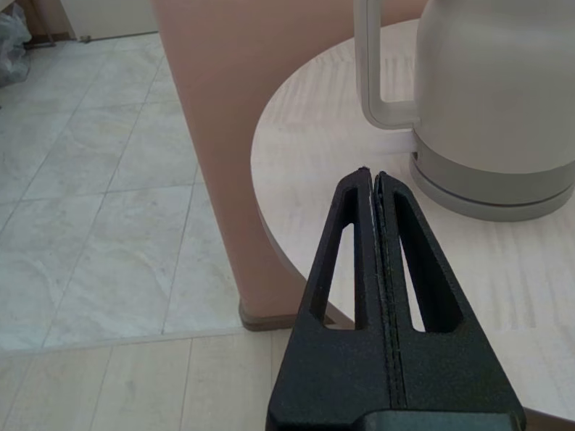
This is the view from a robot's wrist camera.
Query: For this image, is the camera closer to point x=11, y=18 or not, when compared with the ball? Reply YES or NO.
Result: no ball visible
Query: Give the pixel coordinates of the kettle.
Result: x=505, y=80
